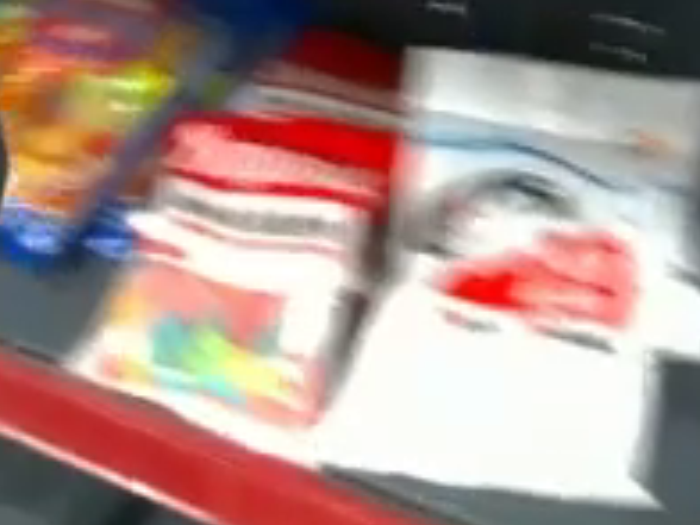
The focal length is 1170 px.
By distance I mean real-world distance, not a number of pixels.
How much distance lies between point (94, 8) and point (151, 283), point to point? Round it.
21 cm.

what is distance between point (208, 212) and point (573, 455)
Round it.
21 cm.

Point (683, 426) is how far from the camera? Round it.
54 cm.

the depth at point (208, 212)? Round it.
59 cm.

How far is point (94, 8) from me, looking through this camera? Round it.
70 cm.

Judging from the image, how far is point (101, 498) from point (683, 426)? Round it.
59 cm.

